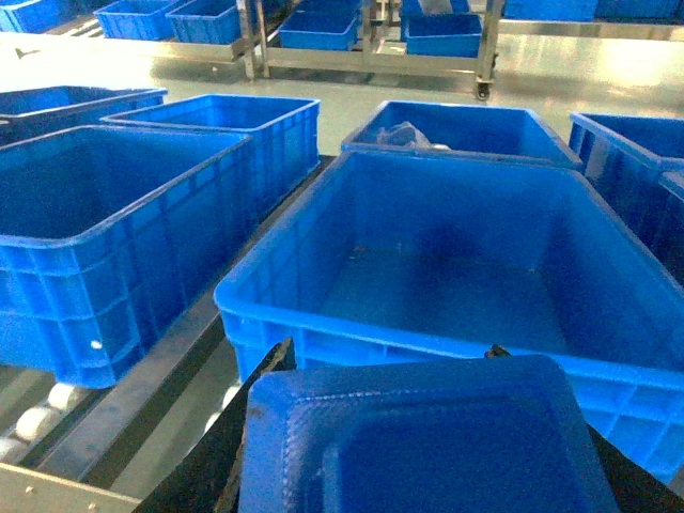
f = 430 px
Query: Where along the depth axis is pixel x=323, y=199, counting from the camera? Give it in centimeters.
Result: 49.4 centimeters
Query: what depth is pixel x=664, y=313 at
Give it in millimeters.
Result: 309 millimeters
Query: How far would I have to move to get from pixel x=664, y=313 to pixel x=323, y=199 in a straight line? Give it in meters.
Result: 0.337 meters
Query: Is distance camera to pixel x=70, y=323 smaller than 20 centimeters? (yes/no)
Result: no
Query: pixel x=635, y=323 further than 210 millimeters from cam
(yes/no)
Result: yes
